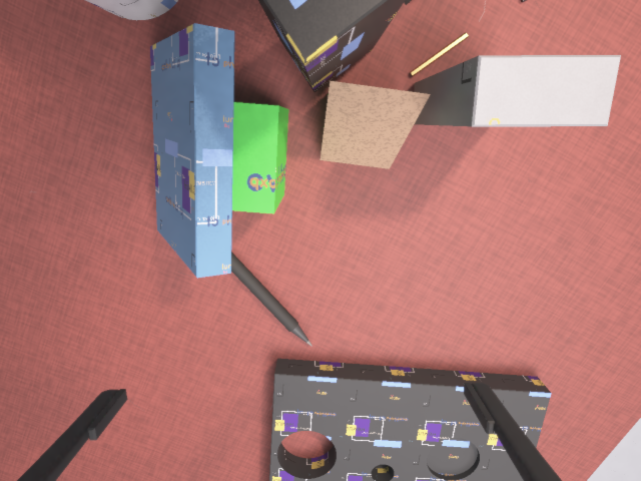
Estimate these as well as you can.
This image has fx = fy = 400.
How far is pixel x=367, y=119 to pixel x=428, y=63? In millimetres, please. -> 72
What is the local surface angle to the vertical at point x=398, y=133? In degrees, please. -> 30
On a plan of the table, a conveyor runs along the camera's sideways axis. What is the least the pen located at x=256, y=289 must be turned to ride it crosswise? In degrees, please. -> 42
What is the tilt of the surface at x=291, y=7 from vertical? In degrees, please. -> 90
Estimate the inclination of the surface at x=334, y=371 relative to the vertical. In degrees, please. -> 0
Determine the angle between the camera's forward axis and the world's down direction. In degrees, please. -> 16
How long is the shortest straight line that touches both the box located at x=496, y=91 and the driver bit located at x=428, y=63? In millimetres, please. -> 4
